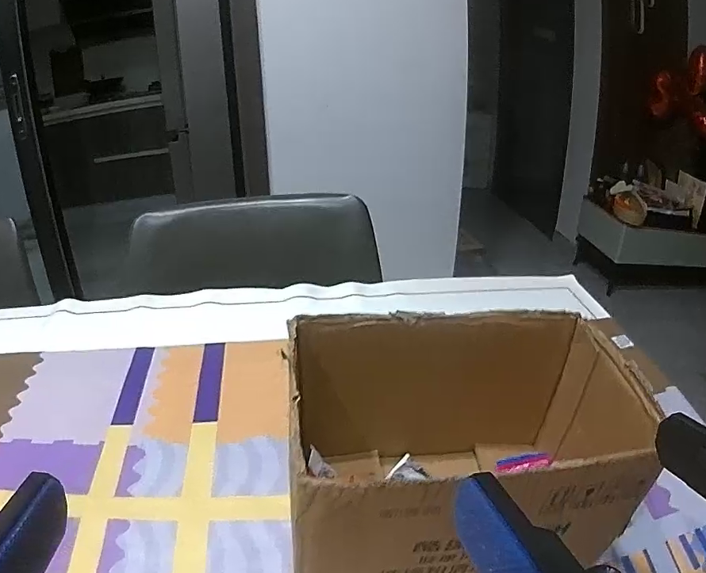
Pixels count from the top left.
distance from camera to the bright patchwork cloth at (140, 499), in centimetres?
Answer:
36 cm
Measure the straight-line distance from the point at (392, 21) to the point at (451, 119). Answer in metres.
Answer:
0.34 m
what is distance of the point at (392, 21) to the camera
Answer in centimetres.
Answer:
123 cm
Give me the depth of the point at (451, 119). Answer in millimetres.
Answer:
1396 mm
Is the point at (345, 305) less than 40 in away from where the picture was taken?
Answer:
Yes
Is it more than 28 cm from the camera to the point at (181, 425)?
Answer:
Yes
